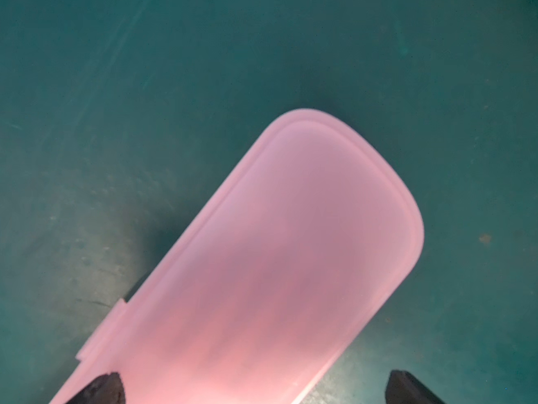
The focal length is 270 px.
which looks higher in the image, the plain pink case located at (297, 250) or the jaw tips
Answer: the plain pink case located at (297, 250)
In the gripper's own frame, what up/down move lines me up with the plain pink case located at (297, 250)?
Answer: 3.0 cm up
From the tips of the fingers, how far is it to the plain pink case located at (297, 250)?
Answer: 4.5 cm
